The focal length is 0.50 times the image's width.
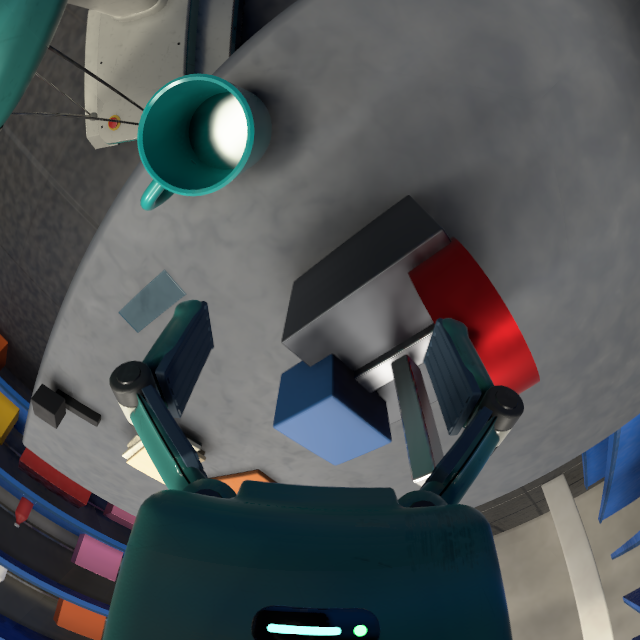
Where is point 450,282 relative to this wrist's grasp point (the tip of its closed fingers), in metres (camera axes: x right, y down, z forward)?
(0.067, -0.024, 0.019)

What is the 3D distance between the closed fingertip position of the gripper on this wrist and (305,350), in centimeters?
8.8

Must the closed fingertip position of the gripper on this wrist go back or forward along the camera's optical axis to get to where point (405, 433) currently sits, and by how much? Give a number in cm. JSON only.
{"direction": "forward", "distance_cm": 2.7}

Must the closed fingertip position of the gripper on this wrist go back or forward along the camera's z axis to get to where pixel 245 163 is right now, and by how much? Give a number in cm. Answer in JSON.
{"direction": "forward", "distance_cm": 2.8}

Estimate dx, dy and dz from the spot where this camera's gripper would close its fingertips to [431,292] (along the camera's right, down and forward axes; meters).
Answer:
(0.058, -0.019, 0.024)

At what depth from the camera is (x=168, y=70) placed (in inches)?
23.15

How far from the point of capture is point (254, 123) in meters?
0.153

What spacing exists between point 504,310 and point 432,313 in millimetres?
37

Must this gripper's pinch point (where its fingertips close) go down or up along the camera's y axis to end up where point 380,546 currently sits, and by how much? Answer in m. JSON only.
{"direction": "down", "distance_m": 0.033}

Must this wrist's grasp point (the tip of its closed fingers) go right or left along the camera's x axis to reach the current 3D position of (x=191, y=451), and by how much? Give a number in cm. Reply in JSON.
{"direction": "left", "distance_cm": 3.3}

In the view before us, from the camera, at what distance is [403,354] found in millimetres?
213

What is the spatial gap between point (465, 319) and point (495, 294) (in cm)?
2.0

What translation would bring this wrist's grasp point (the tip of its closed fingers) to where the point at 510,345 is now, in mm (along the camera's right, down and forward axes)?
(93, 8, 2)

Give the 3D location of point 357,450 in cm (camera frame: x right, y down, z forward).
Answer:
(2.8, 9.8, 22.5)

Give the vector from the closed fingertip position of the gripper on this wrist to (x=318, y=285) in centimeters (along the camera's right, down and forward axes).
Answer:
(-0.2, -3.1, 10.4)

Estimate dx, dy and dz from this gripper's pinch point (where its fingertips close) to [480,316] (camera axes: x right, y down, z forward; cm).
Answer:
(7.8, -0.7, 0.7)

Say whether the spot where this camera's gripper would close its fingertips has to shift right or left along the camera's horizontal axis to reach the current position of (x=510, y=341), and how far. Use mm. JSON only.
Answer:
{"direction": "right", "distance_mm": 93}

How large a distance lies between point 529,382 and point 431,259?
0.300 ft

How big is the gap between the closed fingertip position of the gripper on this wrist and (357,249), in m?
0.118

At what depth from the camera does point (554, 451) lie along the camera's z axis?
0.483m
